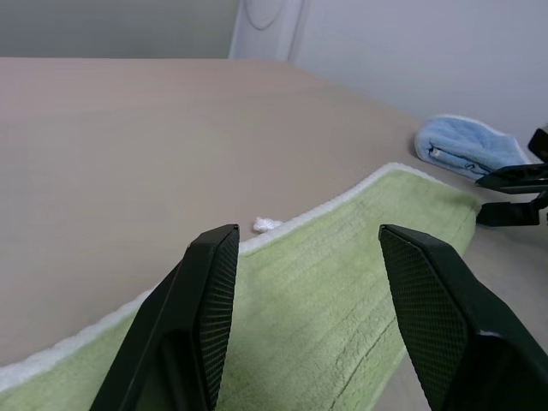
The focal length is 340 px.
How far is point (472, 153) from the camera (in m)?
0.443
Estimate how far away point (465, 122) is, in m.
0.480
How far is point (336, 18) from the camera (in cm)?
81.9
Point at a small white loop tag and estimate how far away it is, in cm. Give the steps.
Location: (266, 225)
Edges: (252, 224), (275, 228)
Span in pixels = √((275 - 252)² + (228 - 224)²) = 23 px
Real span ≈ 1.7 cm
Distance = focal length × real span / span in pixels = 340 × 1.7 / 23 = 25.1 cm
